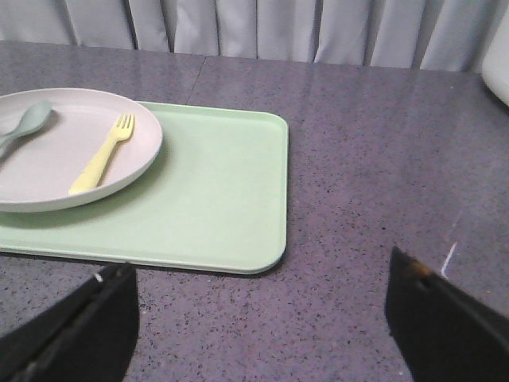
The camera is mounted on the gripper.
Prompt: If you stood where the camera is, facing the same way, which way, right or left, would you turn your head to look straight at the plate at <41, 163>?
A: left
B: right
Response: A

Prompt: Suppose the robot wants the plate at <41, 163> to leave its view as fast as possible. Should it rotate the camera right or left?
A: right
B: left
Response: A

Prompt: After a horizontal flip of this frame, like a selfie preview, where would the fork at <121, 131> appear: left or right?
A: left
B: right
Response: B

